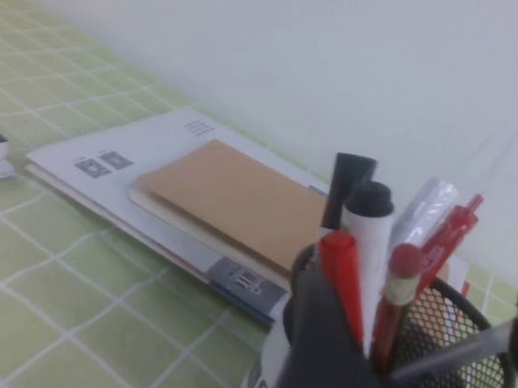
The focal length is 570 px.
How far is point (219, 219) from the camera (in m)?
0.370
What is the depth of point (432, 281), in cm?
26.6
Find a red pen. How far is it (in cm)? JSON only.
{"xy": [459, 221], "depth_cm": 24.2}
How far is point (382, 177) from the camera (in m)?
0.539
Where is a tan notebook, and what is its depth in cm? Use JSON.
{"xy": [263, 212], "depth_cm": 39.9}
